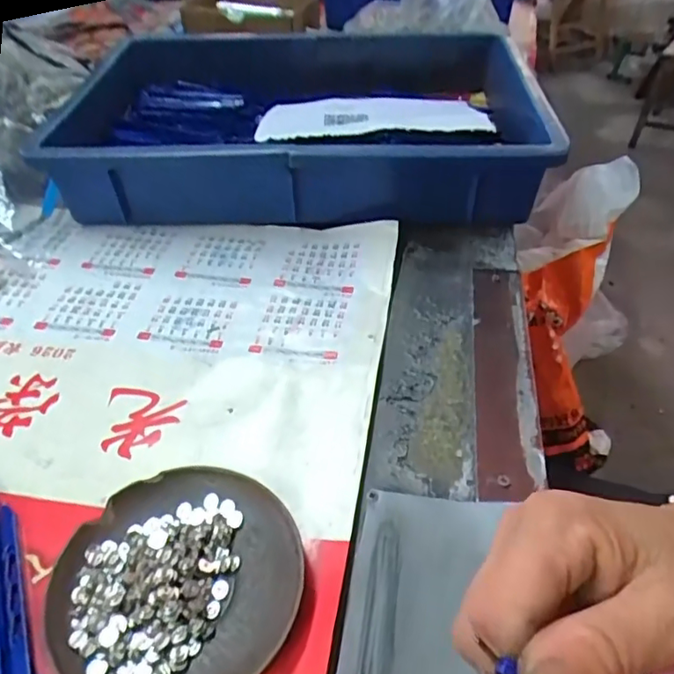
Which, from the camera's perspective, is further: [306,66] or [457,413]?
[306,66]

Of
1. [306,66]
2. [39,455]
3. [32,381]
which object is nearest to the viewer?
[39,455]

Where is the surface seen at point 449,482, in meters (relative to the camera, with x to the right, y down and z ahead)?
(0.062, 0.081, 0.317)

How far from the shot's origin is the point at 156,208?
0.487 meters

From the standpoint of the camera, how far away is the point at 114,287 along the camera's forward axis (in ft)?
1.459

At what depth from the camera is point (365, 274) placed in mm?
438

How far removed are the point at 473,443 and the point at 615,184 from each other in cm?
61.0

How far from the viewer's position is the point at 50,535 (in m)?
0.301

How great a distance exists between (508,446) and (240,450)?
0.155 meters

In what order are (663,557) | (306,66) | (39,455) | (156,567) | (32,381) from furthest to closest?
(306,66) → (32,381) → (39,455) → (156,567) → (663,557)

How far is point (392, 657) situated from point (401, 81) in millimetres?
648

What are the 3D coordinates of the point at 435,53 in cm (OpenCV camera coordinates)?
(10.9, -31.5, 63.3)

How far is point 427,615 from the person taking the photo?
0.257 metres

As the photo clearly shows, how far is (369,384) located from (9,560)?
21.6 cm

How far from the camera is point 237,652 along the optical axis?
0.248 metres

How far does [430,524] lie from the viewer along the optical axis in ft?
0.941

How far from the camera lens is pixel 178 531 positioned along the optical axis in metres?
0.287

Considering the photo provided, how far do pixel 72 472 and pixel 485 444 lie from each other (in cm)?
23.6

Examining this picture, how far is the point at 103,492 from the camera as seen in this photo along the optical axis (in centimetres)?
31.6

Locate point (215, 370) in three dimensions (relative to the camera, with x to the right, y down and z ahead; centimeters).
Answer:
(-8.1, 2.2, 37.9)

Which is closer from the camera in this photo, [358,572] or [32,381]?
[358,572]

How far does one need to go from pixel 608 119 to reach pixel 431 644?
2.627m
